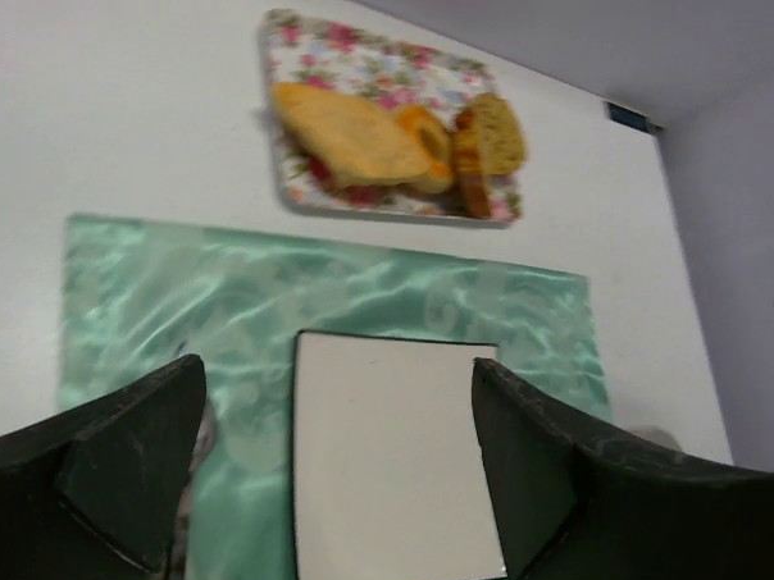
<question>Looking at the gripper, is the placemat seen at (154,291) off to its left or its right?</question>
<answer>Left.</answer>
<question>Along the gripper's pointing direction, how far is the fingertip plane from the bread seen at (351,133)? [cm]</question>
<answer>32.8 cm.</answer>
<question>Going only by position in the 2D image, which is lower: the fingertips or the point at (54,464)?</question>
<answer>The point at (54,464).</answer>
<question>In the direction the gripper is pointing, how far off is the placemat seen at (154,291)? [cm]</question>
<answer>17.2 cm.</answer>
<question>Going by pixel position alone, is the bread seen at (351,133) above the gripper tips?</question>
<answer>Yes.</answer>
